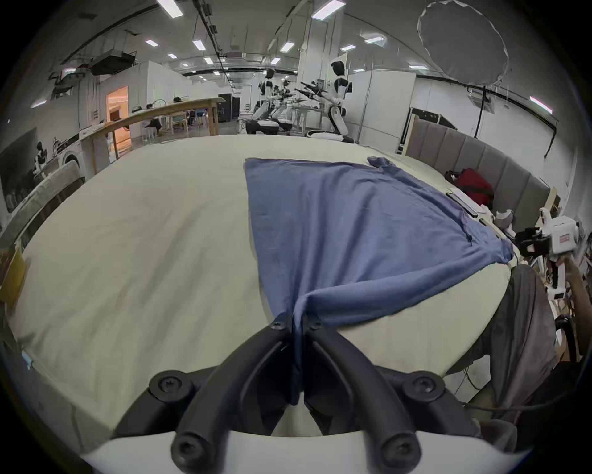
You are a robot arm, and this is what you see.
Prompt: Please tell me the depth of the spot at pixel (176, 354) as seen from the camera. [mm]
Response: The spot at pixel (176, 354) sits about 89 mm away.

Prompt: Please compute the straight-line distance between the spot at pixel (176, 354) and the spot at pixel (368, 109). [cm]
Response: ~384.7 cm

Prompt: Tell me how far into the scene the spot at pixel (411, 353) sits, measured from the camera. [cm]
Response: Estimated at 10.9 cm.

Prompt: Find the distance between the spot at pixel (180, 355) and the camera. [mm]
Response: 90 mm from the camera.

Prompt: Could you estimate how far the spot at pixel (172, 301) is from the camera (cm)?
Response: 12.1 cm.

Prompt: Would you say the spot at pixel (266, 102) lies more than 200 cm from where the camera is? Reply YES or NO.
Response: YES

